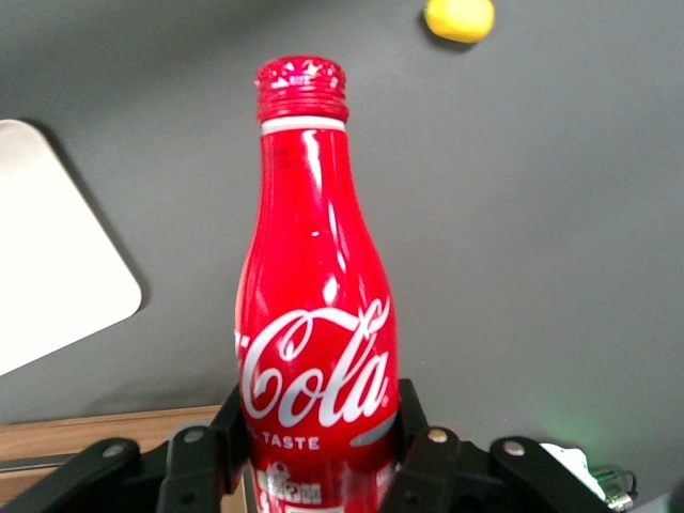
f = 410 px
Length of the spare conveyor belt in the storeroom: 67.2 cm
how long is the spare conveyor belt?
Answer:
67.2 cm
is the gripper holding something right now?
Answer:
Yes, it is.
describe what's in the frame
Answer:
A red Coca-Cola bottle stands between black gripper fingers in front of a grey surface, with a white rounded-corner panel on the left and a small yellow object at the top.
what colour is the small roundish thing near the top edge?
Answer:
It's yellow.
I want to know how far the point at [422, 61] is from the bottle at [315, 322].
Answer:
48.9 cm
